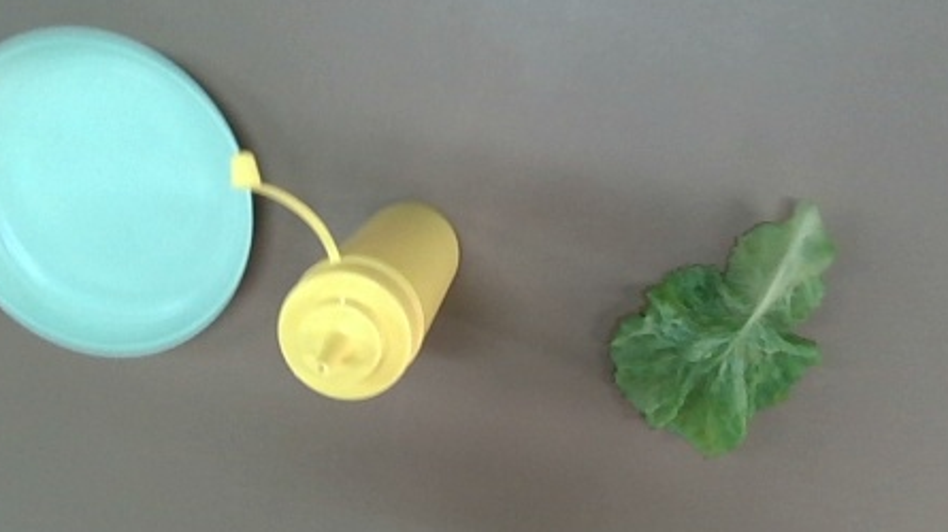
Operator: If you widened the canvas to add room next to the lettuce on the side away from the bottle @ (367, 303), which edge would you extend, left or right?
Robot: right
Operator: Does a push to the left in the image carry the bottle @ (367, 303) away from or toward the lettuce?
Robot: away from
